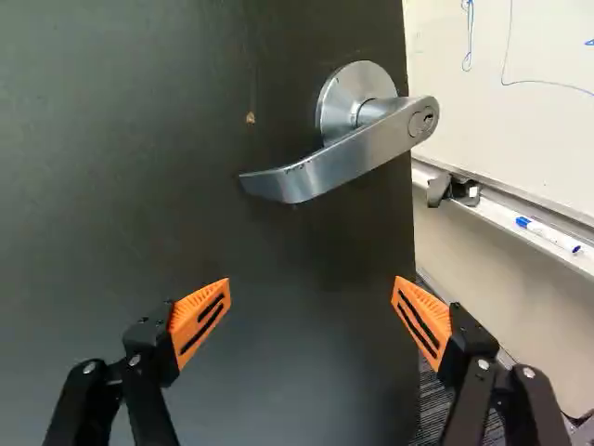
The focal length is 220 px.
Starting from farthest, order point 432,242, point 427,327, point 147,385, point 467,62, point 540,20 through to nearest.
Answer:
1. point 432,242
2. point 467,62
3. point 540,20
4. point 427,327
5. point 147,385

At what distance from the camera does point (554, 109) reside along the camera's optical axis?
1.215 ft

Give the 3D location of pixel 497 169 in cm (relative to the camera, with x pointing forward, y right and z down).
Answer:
(52.0, 46.0, -14.8)

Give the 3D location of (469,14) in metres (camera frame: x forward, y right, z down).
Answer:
(0.460, 0.358, -0.472)

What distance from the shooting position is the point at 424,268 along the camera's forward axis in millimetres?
1168

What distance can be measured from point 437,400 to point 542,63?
98.3 centimetres

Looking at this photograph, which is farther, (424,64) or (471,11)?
(424,64)

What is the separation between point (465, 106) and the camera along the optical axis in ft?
1.80

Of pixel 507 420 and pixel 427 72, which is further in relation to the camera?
pixel 427 72

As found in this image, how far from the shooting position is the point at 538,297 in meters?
0.60

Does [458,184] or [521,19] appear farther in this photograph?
[458,184]

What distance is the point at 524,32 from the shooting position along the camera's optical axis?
37.2 cm

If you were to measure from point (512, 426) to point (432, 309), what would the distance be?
59 millimetres

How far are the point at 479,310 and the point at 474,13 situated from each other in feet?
3.09

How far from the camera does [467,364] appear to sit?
0.349 feet

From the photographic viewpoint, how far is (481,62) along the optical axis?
475mm

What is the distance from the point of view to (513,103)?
1.436 feet

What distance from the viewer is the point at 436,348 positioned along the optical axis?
0.12m

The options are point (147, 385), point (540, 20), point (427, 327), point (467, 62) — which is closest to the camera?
point (147, 385)

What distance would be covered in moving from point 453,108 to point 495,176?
0.697 ft

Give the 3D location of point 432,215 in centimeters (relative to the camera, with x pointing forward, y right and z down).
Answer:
(101.4, 58.6, -7.7)

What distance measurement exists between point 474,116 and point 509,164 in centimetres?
14.5

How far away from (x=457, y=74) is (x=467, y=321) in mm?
681
